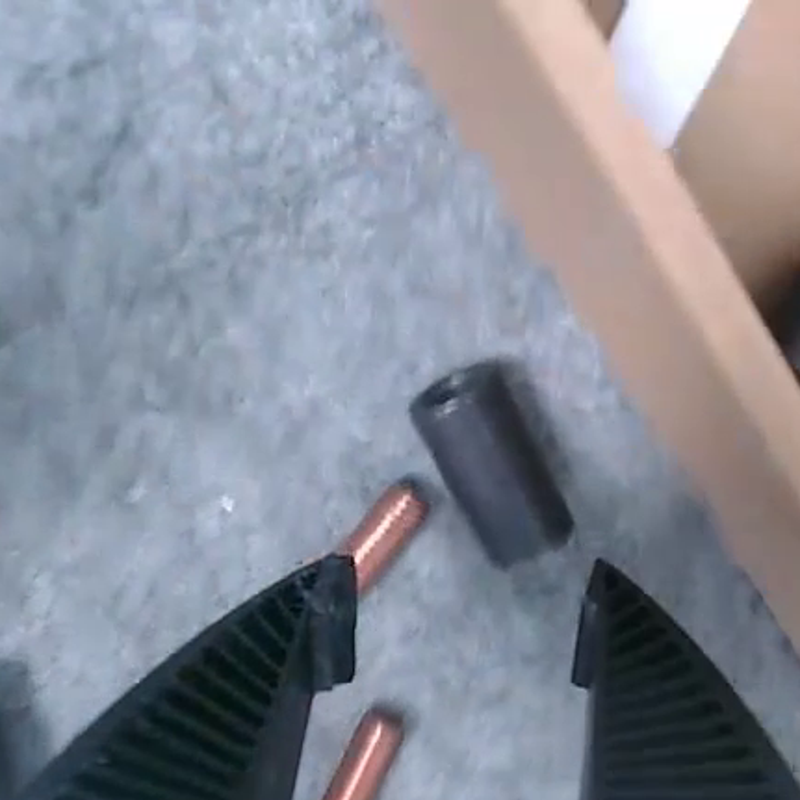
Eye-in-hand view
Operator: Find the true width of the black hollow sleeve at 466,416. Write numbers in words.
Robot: two centimetres
